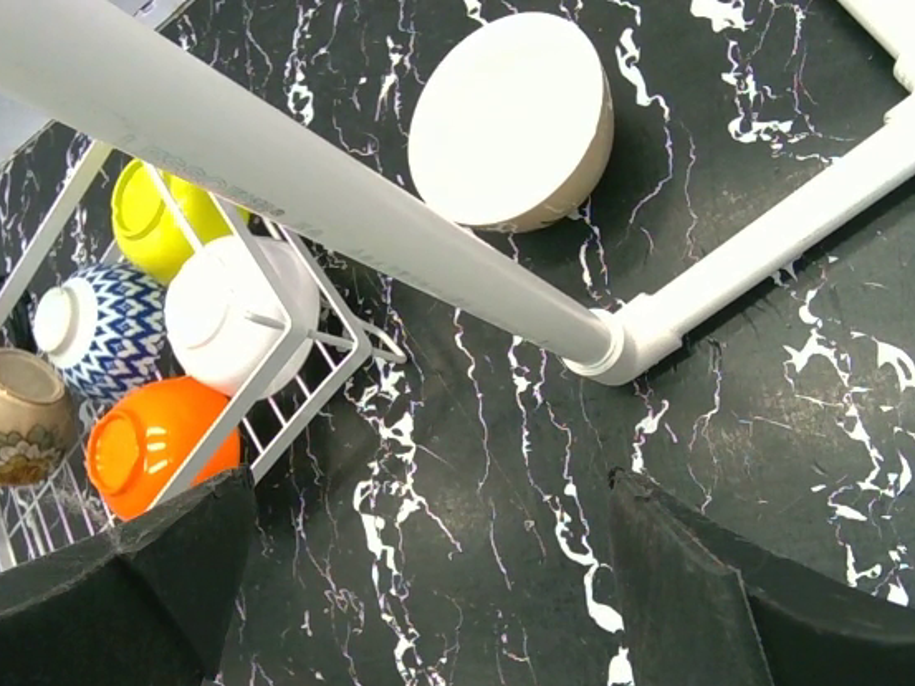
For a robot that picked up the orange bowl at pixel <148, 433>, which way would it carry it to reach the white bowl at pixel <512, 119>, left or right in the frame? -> right
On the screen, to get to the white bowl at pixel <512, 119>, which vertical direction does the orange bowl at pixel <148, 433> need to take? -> up
